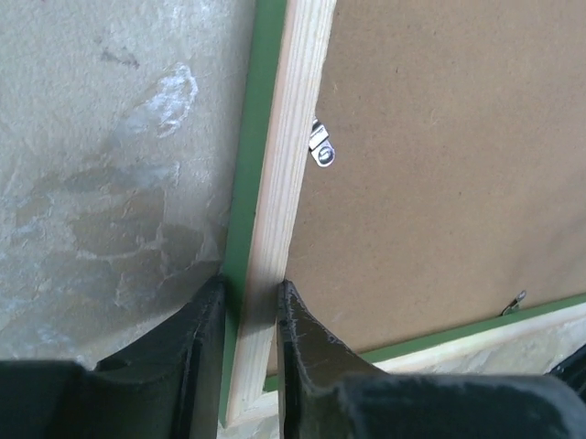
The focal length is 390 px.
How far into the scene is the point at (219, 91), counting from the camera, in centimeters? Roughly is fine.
I'd say 12 cm.

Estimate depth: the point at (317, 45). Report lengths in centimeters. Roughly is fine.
Somewhere near 11 cm.

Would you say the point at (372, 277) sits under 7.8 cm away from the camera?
no

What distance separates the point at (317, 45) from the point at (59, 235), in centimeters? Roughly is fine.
~9 cm

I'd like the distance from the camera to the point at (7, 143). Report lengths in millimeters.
96 mm.

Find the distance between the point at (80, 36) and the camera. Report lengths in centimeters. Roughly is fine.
Roughly 9 cm from the viewpoint.

